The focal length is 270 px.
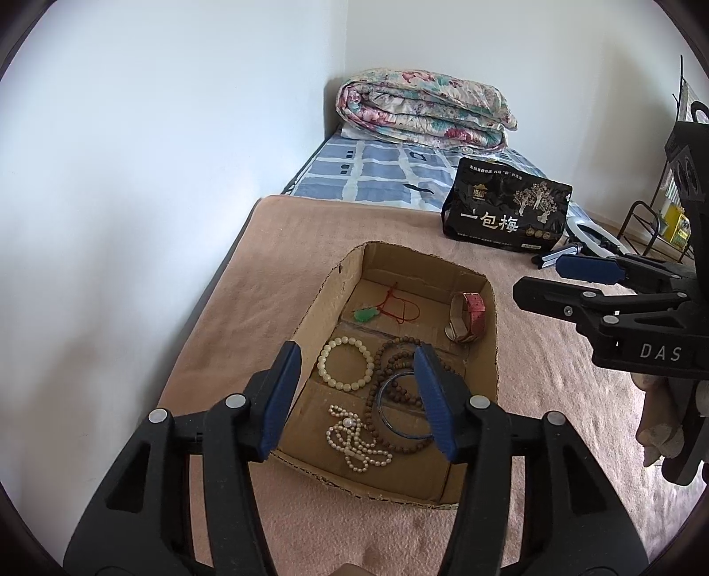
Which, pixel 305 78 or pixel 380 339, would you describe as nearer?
pixel 380 339

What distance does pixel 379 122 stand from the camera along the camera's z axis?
922mm

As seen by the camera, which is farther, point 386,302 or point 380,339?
point 386,302

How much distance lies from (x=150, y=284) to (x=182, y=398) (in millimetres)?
125

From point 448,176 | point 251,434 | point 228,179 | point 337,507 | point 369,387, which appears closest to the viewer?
point 251,434

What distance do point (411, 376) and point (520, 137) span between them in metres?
1.695

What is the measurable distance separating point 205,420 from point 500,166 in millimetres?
473

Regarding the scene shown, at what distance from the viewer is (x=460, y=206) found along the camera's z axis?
422 mm

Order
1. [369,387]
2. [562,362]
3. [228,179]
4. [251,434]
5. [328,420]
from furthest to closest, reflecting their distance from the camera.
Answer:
[228,179] > [562,362] > [369,387] > [328,420] > [251,434]

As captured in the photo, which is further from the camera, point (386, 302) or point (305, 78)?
point (305, 78)

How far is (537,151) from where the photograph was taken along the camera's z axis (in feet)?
4.303

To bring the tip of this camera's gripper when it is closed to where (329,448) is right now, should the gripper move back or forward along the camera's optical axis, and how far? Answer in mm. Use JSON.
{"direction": "forward", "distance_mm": 73}

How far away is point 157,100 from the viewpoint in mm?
177

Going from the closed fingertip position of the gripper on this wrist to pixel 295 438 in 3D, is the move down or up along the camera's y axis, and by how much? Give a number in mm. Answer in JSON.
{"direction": "down", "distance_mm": 105}

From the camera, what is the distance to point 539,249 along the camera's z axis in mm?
444

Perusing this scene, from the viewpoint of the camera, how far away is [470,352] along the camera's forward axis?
0.917 feet

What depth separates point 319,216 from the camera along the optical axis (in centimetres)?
48.1

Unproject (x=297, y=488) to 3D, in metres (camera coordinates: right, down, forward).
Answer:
(-0.049, 0.179, 0.178)

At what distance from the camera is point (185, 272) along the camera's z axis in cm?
29.7

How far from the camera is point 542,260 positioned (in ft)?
1.343

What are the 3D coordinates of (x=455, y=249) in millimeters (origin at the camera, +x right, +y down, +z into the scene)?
(171, -50, 444)

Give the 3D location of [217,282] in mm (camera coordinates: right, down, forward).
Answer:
(-210, 6, 380)

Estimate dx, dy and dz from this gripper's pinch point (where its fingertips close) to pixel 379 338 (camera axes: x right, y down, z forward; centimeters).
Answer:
(2.7, 3.0, 16.6)

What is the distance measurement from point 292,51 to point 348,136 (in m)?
0.525

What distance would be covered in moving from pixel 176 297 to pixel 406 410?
0.289 meters

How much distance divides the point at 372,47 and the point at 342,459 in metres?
1.634

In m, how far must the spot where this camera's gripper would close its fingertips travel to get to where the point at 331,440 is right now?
0.130
